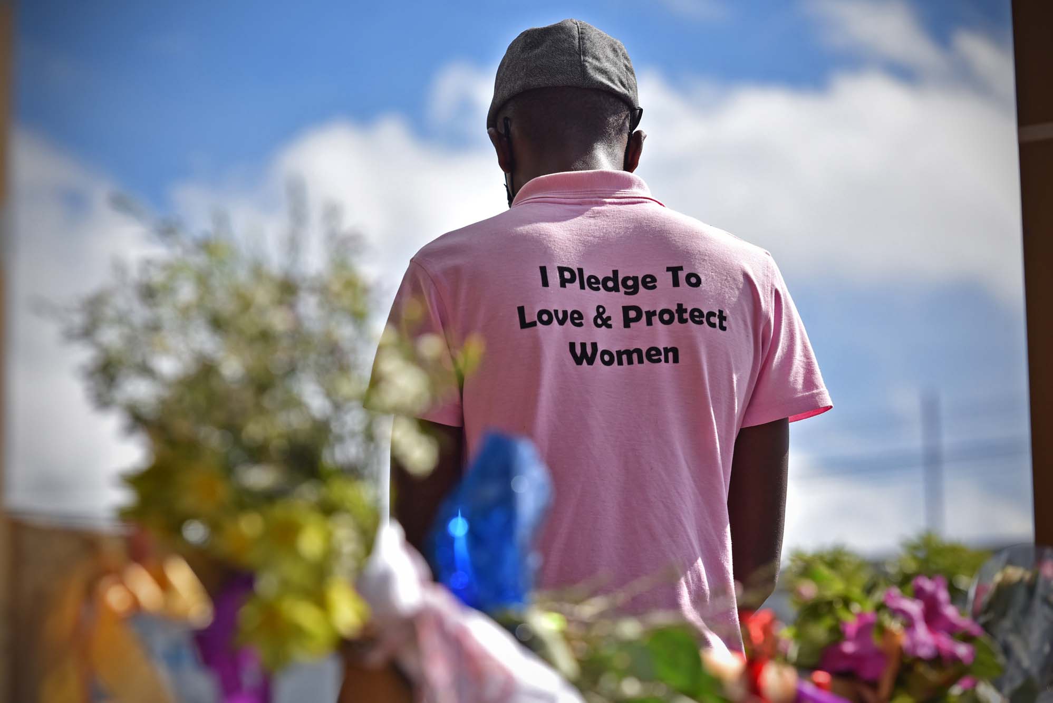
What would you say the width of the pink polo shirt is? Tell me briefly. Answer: Roughly 0.43 meters.
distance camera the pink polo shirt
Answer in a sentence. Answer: The pink polo shirt sits about 1.83 meters away.
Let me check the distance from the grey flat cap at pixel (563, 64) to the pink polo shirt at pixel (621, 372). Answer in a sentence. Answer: It comes to 0.45 meters.
